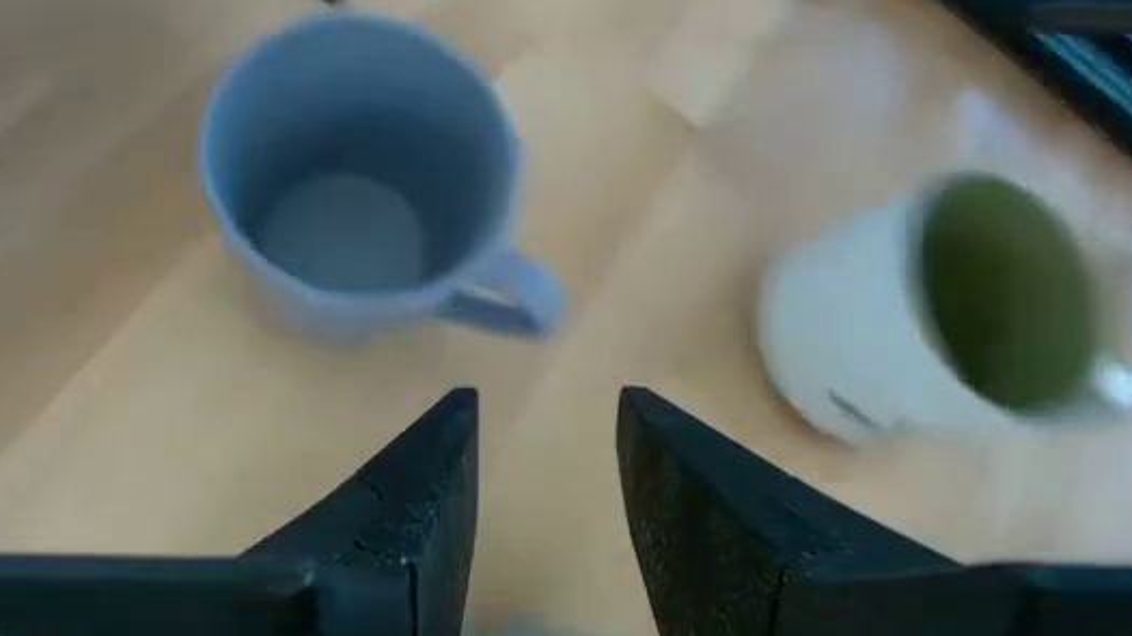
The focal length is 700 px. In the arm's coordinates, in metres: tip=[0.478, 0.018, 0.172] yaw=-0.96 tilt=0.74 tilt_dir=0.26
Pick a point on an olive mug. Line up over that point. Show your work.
Olive mug: at (992, 318)
Going straight down, the gripper lands at: (374, 481)
Offset right in the image: about 0.255 m
Offset up in the image: about 0.069 m
Image right, in the arm's axes = (cos(yaw), sin(yaw)) = (cos(-0.96), sin(-0.96)) = (0.574, -0.819)
Image up, in the arm's axes = (-sin(yaw), cos(yaw)) = (0.819, 0.574)
Move = offset right * image right + offset up * image up = 0.255 * (0.574, -0.819) + 0.069 * (0.819, 0.574) = (0.203, -0.169) m
New position = tip + move = (0.478, 0.018) + (0.203, -0.169) = (0.681, -0.151) m
Distance to move = sqrt(0.203^2 + (-0.169)^2) = 0.264 m
Lined up before moving (within 0.02 m)? 0.264 >= 0.02, so no
